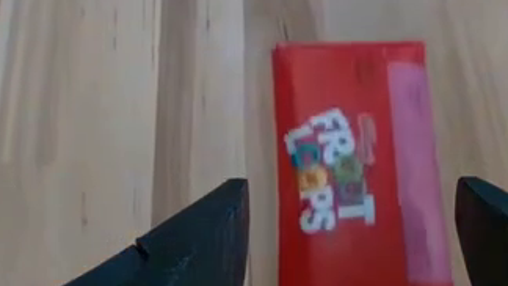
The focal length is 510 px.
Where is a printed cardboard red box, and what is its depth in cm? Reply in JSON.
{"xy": [366, 266], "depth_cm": 11.2}
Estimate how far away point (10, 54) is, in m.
0.265
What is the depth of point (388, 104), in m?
0.126
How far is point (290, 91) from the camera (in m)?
0.128
